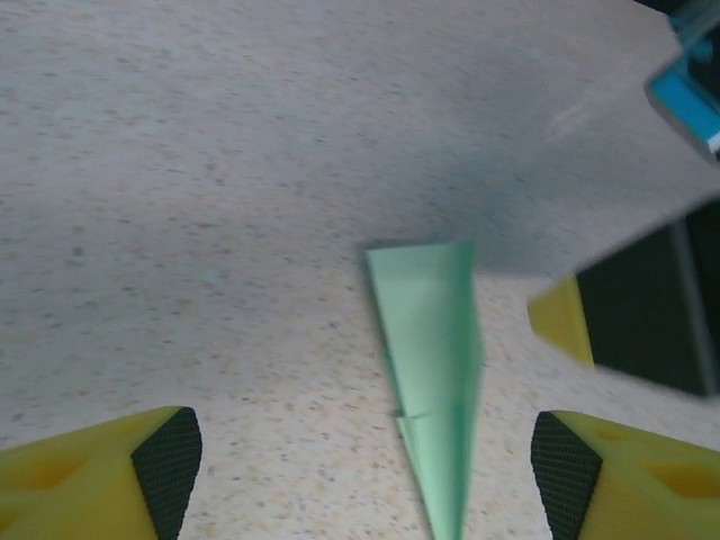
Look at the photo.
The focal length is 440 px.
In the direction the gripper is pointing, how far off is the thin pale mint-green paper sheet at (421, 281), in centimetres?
17.6cm
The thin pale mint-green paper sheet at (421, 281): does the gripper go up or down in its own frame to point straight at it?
down
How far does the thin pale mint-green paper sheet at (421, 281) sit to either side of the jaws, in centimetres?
3.4cm to the right
